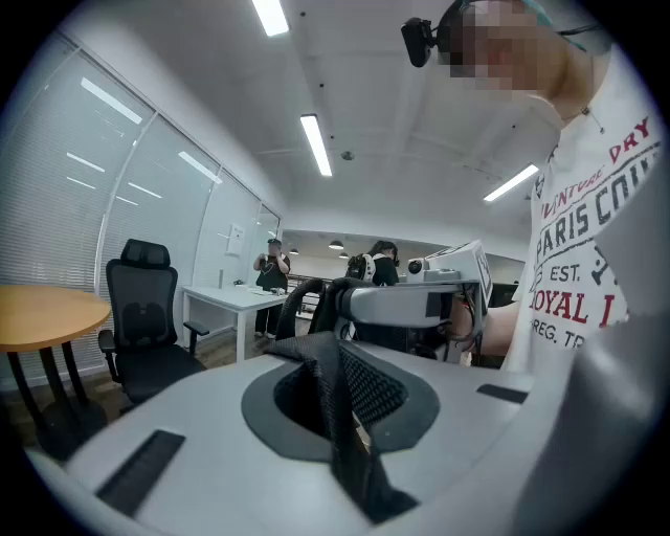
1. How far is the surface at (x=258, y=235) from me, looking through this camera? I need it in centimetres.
259.0
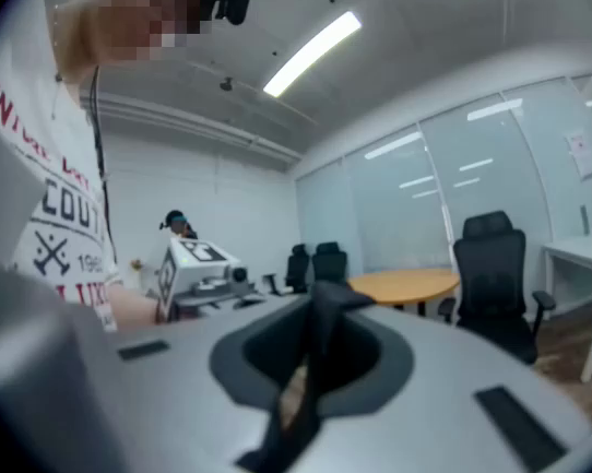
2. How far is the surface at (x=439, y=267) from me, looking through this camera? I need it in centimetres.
116.8
